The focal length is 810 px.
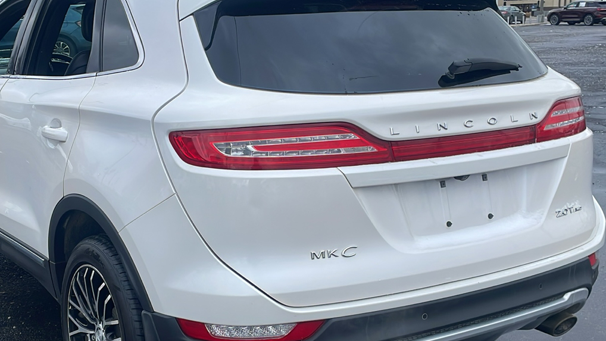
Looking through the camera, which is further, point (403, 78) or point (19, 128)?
point (19, 128)

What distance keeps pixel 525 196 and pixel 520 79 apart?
17.6 inches

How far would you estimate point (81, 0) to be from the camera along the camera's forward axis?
3598 mm

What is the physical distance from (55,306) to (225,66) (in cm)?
241

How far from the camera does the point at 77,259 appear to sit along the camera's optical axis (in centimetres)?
308

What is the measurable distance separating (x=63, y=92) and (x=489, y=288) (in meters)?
1.86

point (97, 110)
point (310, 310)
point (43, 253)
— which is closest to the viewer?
point (310, 310)

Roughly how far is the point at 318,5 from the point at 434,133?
605 mm

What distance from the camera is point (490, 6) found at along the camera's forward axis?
3.37 metres

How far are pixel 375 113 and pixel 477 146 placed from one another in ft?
1.43

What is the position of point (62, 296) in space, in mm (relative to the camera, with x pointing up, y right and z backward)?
(-528, -1007, -3311)

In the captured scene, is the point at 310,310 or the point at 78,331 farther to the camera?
the point at 78,331

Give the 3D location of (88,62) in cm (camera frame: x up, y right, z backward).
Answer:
(45, -89, -334)

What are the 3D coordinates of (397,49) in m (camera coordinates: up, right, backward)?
(0.41, 0.32, -2.84)

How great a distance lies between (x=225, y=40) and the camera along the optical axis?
272 centimetres

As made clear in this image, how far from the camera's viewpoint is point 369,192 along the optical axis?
8.47 feet

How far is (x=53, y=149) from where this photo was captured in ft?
10.8

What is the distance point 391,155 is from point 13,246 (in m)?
2.15

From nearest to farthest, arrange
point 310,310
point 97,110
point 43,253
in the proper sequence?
point 310,310
point 97,110
point 43,253

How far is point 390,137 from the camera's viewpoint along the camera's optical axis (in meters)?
2.59

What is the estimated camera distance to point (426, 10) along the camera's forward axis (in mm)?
3055

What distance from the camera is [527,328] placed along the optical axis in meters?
3.07
